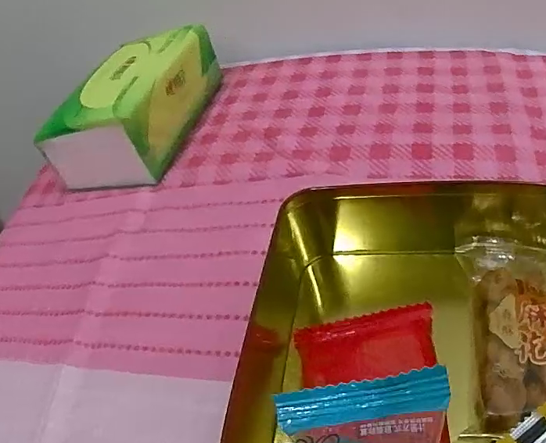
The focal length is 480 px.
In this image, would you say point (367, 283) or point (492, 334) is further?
point (367, 283)

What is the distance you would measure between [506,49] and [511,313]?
0.915 ft

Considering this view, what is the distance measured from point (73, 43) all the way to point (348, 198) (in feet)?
1.308

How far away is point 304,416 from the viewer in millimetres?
115

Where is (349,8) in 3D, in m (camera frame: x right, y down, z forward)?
(0.055, -0.183, 0.376)

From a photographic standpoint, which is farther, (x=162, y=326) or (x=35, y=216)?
(x=35, y=216)

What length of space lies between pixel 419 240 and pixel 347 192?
0.142ft

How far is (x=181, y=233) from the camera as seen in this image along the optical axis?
0.972 ft

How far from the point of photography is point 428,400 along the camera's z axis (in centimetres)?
10.6

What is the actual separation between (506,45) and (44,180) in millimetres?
413

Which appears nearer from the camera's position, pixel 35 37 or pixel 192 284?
pixel 192 284

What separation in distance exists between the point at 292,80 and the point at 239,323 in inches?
9.08

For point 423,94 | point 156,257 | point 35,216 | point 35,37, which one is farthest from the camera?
point 35,37

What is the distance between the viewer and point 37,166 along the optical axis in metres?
0.621

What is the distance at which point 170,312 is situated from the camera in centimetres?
25.4

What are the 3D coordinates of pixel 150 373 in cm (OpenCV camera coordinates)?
(-6.4, 7.4, 23.1)

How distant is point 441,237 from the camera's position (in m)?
0.217

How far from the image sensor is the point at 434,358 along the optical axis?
0.181 meters

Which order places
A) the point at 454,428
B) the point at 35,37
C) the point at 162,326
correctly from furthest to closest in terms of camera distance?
the point at 35,37 → the point at 162,326 → the point at 454,428

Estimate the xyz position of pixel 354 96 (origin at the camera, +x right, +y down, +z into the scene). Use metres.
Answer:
(0.057, -0.095, 0.350)

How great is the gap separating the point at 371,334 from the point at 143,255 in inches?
6.30

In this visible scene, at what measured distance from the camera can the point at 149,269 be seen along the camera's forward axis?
28.3cm

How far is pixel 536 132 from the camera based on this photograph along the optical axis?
276mm
